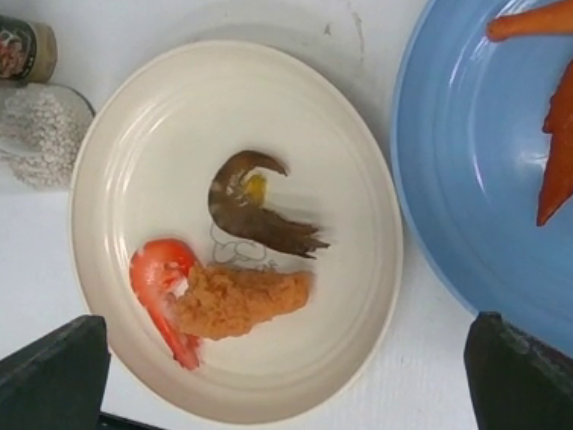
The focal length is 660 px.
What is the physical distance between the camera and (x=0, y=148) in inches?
13.34

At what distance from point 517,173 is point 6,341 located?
1.166ft

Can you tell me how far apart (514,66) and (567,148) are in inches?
1.71

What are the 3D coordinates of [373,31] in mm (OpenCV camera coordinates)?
(42, -88, 319)

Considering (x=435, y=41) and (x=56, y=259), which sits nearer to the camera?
(x=435, y=41)

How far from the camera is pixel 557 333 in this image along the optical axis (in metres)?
0.28

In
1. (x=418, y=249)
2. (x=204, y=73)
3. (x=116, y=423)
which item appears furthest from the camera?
(x=116, y=423)

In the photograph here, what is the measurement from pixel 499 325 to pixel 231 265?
0.24 meters

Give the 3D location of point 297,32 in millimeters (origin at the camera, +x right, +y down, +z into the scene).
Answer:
(5, -92, 337)

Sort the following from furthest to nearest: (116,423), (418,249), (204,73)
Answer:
1. (116,423)
2. (204,73)
3. (418,249)

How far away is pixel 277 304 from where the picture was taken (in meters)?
0.33

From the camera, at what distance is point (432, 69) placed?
0.29m

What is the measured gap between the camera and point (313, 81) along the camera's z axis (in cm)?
31.0

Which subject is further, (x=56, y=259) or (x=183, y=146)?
(x=56, y=259)

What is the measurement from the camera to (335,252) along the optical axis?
12.97 inches

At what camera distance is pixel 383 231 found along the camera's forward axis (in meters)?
0.31

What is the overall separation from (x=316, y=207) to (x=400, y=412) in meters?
0.11

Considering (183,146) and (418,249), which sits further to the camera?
(183,146)

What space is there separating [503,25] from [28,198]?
1.015ft

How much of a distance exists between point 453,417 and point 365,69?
0.18m

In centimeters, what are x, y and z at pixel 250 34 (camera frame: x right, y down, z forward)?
(-1.9, -9.4, 34.8)

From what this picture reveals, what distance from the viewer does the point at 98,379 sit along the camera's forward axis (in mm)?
138

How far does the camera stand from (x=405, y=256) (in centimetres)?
32.1
